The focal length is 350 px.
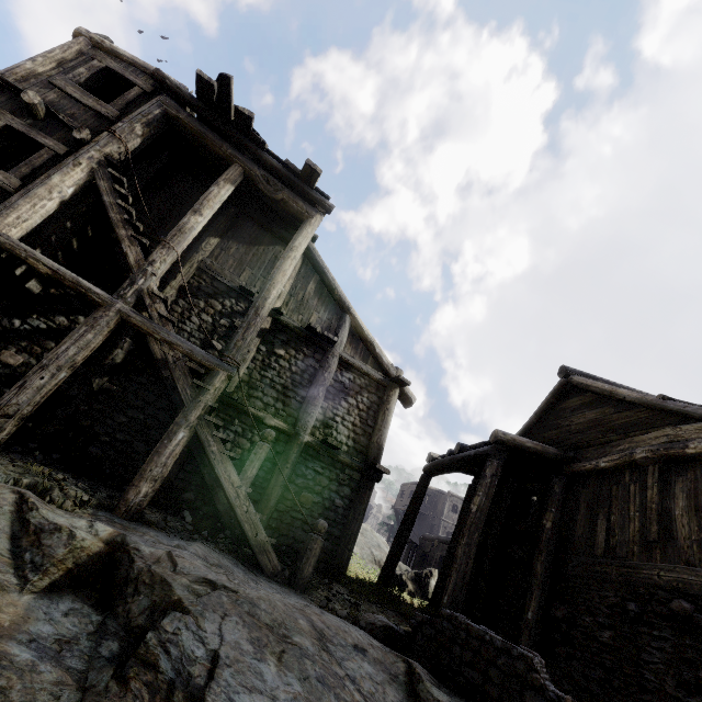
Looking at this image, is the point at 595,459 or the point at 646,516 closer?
the point at 646,516

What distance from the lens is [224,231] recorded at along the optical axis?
1065 cm

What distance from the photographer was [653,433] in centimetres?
805

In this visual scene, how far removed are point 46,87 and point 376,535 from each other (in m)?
21.9

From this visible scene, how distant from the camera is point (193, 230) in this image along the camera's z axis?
26.1ft

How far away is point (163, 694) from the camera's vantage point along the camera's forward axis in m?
3.56

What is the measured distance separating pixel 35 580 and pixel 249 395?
5.95m

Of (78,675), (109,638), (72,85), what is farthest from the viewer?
(72,85)

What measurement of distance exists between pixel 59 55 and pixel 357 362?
1036 cm

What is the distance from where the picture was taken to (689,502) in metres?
6.59

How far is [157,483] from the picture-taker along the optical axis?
6215mm

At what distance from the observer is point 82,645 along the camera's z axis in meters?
3.82

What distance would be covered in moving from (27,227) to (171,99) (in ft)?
15.4

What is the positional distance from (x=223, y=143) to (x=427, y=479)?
1280 centimetres

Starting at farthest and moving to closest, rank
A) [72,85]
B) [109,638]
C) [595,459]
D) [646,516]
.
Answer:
[595,459] → [72,85] → [646,516] → [109,638]

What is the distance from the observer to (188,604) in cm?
426

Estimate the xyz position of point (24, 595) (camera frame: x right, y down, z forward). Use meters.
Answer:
(-3.43, 2.56, 3.69)

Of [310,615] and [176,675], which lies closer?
[176,675]

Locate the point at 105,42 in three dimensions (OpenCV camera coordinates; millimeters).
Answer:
(-5937, -7477, 8500)

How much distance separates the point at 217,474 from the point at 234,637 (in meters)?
2.98

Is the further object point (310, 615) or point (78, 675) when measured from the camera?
point (310, 615)

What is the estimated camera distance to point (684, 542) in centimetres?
636

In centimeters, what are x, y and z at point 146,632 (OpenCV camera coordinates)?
(-239, 329, 410)
